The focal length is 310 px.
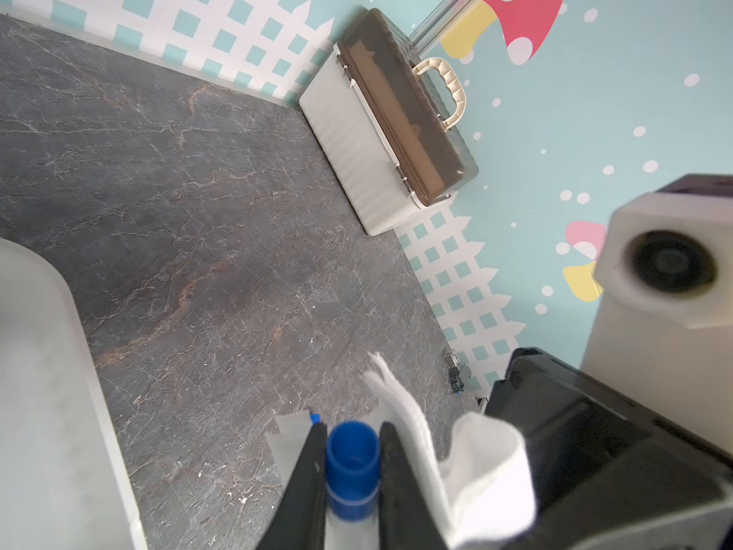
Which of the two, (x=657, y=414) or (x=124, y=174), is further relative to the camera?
(x=124, y=174)

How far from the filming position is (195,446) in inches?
10.33

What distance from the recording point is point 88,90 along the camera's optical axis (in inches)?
11.98

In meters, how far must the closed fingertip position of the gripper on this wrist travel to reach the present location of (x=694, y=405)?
0.12

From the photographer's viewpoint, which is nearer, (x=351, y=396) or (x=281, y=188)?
(x=351, y=396)

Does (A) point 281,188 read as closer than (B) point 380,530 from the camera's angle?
No

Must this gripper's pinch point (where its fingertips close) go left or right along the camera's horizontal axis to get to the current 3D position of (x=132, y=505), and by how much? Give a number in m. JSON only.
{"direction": "left", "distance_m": 0.131}

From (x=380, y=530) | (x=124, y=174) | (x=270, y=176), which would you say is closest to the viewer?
(x=380, y=530)

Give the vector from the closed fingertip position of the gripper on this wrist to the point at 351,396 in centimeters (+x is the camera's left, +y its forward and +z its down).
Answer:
(1.6, 33.0, 10.8)

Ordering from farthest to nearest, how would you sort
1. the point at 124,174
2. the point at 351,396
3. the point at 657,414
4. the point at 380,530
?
the point at 351,396 → the point at 124,174 → the point at 657,414 → the point at 380,530

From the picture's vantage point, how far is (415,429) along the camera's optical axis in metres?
0.09

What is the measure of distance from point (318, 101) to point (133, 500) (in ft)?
1.99

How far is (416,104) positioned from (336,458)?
0.55 meters

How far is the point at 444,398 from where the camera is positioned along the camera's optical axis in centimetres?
60.5

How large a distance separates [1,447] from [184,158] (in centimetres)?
29.9

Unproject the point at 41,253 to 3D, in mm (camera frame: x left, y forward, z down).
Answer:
(259, 229, -16)

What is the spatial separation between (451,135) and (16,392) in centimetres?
61.0

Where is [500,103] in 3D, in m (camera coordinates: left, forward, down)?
(-0.262, 0.619, -0.319)

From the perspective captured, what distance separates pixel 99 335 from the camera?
9.37 inches

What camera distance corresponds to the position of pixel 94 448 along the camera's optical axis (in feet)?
0.58

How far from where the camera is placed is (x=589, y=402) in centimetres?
12.6

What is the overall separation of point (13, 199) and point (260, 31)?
411 mm

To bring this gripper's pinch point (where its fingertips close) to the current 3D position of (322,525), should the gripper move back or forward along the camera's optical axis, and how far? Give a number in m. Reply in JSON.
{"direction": "back", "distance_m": 0.026}

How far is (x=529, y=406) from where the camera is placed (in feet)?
0.43

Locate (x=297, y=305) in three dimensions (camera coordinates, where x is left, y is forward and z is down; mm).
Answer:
(95, 413, 38)

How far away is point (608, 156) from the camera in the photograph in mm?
553

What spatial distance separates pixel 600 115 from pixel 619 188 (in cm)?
12.2
